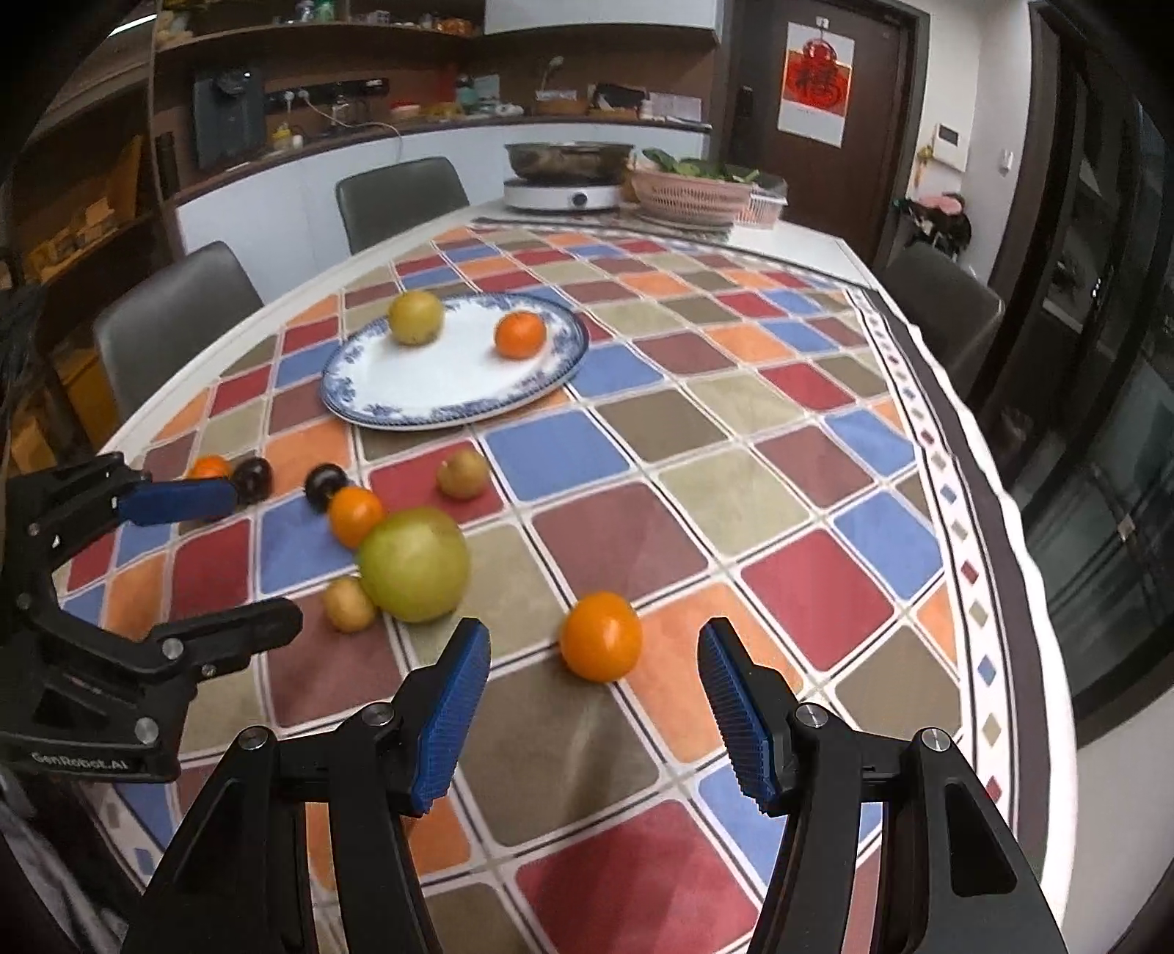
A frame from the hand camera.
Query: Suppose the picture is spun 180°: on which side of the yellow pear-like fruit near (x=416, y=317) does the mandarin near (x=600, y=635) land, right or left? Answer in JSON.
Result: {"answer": "left"}
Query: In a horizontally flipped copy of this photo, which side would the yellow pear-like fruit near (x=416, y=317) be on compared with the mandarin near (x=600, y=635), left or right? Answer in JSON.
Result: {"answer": "right"}
